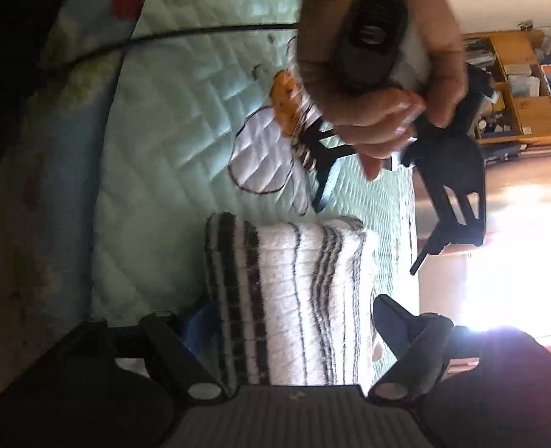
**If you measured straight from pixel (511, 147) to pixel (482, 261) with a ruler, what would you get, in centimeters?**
99

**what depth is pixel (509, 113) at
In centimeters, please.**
172

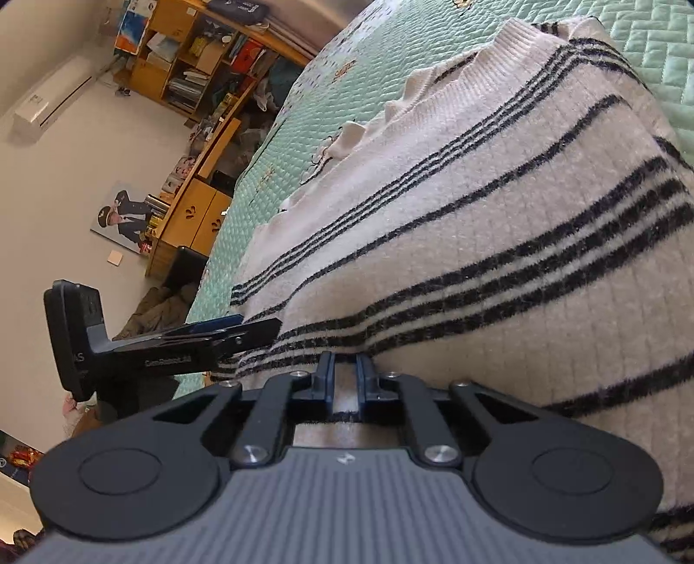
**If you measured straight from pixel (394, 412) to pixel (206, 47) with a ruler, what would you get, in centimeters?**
250

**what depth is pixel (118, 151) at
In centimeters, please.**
172

